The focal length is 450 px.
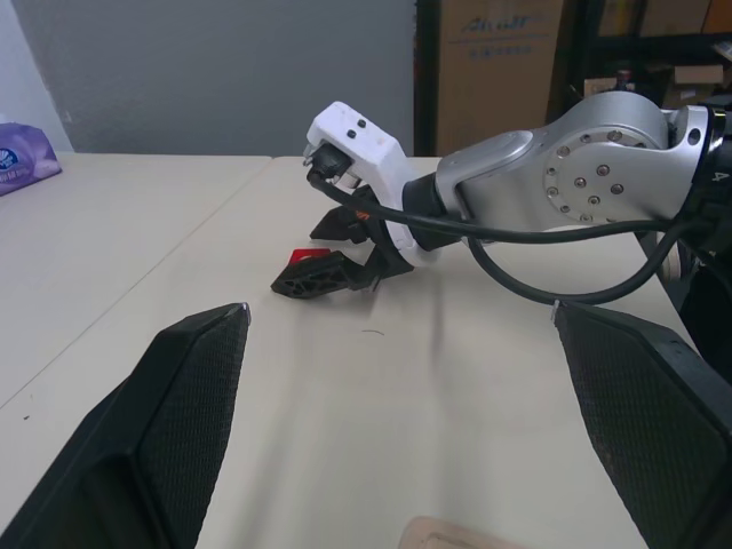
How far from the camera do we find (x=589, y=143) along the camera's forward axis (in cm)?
21.5

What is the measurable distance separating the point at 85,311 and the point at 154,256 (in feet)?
0.296

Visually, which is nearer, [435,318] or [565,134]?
[565,134]

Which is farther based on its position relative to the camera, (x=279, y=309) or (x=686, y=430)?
(x=279, y=309)

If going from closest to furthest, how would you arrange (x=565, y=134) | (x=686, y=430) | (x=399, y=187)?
(x=686, y=430) < (x=565, y=134) < (x=399, y=187)

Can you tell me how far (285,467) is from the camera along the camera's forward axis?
223 millimetres

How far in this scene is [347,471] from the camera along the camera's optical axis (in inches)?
8.69

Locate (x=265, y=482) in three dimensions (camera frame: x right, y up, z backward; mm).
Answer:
(-48, -100, -217)

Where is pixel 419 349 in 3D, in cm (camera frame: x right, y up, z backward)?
(3.4, -4.8, -29.1)

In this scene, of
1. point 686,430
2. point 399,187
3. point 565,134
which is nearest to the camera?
point 686,430

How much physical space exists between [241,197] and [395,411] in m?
0.361

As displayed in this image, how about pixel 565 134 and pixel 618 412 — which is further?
pixel 565 134

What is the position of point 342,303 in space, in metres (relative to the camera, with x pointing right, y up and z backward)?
(-0.018, -0.022, -0.335)

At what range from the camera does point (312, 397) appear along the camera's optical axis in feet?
0.860

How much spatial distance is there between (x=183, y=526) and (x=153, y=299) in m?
0.328

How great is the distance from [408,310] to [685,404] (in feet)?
0.852

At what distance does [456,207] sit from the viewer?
10.52 inches

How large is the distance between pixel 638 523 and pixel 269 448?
0.191 m

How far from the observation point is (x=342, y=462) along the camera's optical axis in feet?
0.739

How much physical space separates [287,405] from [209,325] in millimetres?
186

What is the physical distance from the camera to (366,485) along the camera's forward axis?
0.214 m

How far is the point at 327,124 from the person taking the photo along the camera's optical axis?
26.8cm

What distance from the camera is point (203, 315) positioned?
92mm
